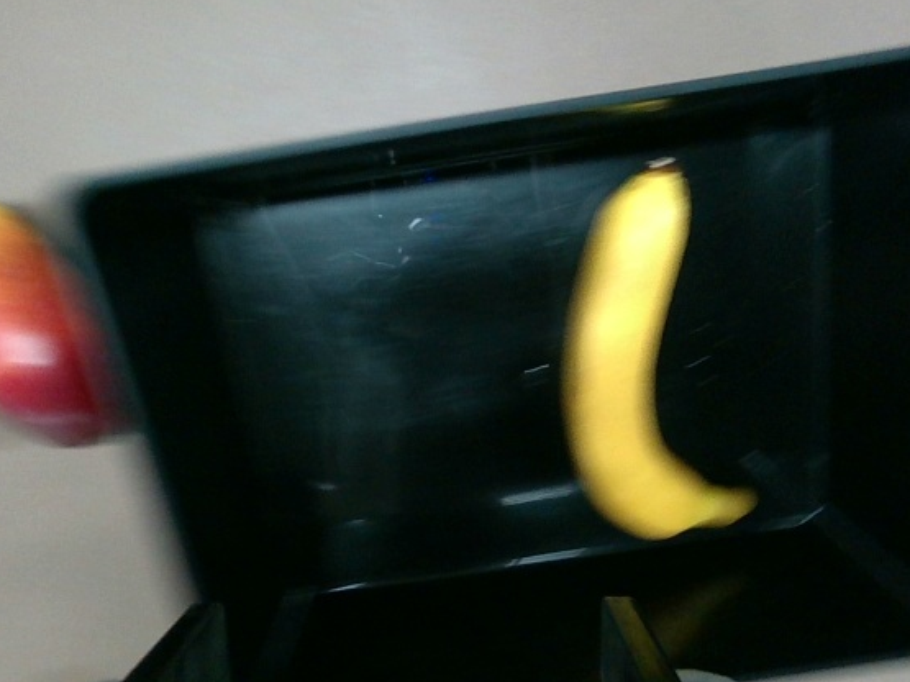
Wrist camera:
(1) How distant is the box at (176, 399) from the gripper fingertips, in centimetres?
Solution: Looks like 14.9 cm.
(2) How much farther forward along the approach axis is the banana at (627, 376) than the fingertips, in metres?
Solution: 0.130 m.
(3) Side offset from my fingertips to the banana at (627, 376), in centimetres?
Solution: Something like 8.7 cm to the right.
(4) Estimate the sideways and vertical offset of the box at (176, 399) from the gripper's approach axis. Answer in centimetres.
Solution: Shift 10.4 cm to the left and 4.4 cm up.
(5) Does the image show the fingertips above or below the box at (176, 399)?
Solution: The fingertips appear below the box at (176, 399) in the image.
